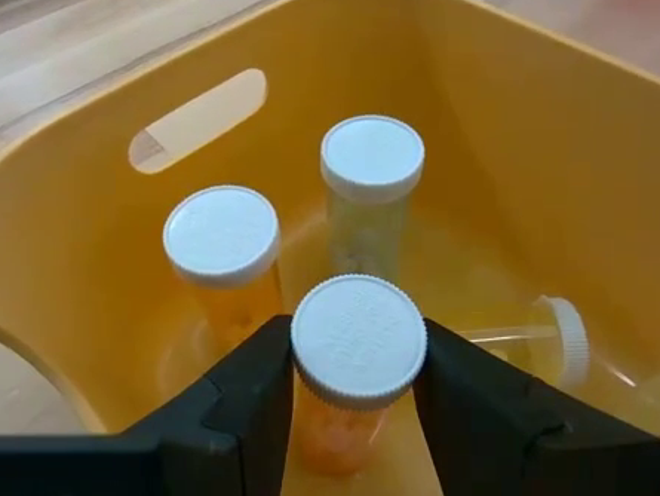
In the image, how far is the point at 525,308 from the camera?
0.164 m

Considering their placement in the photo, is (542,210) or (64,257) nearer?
(64,257)

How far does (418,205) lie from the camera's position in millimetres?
184

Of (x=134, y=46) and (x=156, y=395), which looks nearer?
(x=156, y=395)

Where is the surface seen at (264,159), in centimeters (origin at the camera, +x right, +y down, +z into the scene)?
(-2.2, -2.9, 16.0)

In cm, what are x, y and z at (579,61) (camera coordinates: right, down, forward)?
(6.1, -4.6, 12.1)

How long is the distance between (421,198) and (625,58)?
160mm

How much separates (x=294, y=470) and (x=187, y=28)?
228mm

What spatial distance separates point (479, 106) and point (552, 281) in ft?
0.202

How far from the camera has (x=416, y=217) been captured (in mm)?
184

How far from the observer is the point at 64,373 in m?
0.099

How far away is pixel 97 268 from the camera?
129 mm

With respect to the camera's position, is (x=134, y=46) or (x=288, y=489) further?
(x=134, y=46)

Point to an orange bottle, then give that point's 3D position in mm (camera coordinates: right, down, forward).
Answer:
(349, 369), at (3, 22, 86)

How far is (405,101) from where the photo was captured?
0.163 m

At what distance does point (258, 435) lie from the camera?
0.221 ft

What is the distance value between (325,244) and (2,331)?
10.9cm

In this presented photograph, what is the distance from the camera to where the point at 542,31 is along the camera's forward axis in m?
0.124
